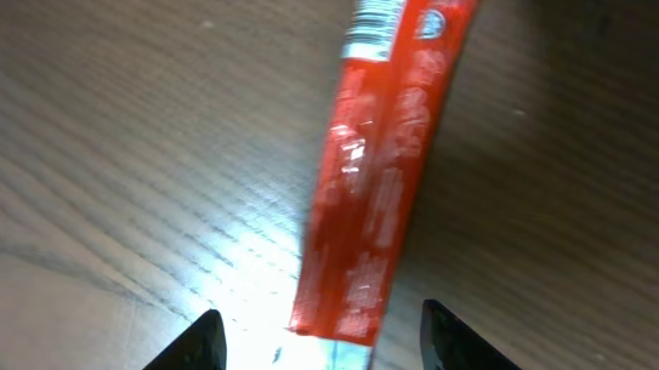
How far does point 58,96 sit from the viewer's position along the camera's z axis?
13.8 centimetres

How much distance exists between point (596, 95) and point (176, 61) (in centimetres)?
12.8

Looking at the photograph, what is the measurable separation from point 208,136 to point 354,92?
0.053m

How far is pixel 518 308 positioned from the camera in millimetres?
121

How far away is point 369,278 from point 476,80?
2.60 inches

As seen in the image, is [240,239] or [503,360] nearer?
[503,360]

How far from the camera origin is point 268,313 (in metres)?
0.133

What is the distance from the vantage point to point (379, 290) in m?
0.117

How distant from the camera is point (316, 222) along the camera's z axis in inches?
4.63

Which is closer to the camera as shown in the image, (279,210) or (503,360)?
(503,360)

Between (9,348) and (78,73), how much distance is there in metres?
0.115

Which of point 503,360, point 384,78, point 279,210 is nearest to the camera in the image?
point 503,360

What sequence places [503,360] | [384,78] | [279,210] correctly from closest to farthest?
[503,360], [384,78], [279,210]

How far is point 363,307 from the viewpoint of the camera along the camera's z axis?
0.117 metres

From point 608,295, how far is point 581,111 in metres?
0.055

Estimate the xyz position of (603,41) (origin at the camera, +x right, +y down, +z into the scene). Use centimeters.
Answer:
(7.6, -4.0, 11.3)

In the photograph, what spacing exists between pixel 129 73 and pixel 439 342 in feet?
0.418

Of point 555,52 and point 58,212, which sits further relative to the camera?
point 58,212

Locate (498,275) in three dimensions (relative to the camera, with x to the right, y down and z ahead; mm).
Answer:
(51, 28, 121)

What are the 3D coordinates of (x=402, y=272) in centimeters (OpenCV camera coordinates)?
(2.3, 2.8, 12.6)

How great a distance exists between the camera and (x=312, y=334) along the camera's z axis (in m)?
0.120

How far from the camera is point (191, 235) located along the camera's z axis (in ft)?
0.442

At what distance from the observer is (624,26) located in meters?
0.112
